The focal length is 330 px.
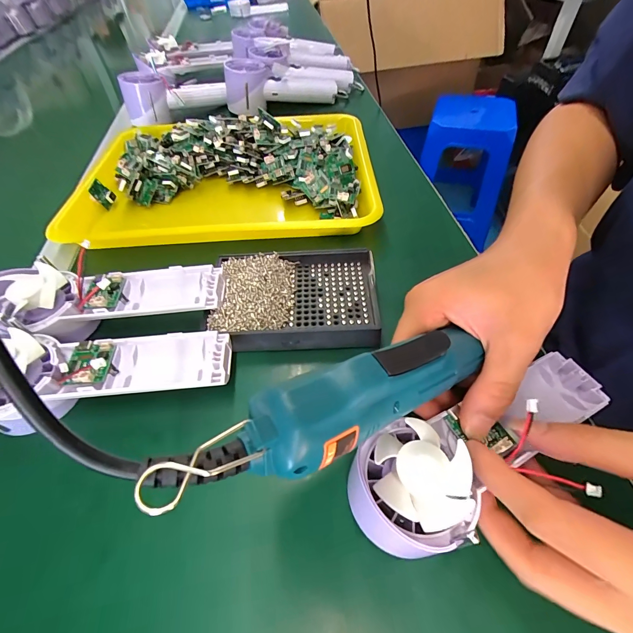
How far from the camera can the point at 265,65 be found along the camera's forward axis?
1.622 ft

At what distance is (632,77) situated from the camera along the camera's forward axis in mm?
244

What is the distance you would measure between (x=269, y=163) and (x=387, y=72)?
989mm

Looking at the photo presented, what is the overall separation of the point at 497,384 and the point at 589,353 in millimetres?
165

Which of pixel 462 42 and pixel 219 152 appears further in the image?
pixel 462 42

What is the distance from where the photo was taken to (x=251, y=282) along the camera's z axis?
0.274 m

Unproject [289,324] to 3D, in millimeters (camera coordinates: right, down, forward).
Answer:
(-21, 6, 260)

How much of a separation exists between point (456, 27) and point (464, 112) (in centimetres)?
33.6

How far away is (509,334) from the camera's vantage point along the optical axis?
0.591ft

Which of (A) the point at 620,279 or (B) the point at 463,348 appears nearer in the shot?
(B) the point at 463,348

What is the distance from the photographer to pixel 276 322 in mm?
258

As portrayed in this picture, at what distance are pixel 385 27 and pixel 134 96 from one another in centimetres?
91.5

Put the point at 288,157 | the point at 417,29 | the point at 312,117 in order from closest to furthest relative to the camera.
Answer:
the point at 288,157, the point at 312,117, the point at 417,29

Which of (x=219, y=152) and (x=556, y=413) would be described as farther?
(x=219, y=152)

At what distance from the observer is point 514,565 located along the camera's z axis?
0.508 feet

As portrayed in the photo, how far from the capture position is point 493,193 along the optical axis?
112.7 centimetres

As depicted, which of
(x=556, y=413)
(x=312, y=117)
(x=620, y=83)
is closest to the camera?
(x=556, y=413)

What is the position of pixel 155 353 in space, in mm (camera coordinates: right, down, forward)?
(-117, 27, 240)

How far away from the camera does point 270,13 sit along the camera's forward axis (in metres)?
0.953

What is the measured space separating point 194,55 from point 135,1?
165.1 cm

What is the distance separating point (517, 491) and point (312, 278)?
20.4 cm

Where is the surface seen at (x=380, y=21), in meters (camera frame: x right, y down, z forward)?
(0.194, -0.888, 0.994)

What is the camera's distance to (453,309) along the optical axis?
0.625 feet
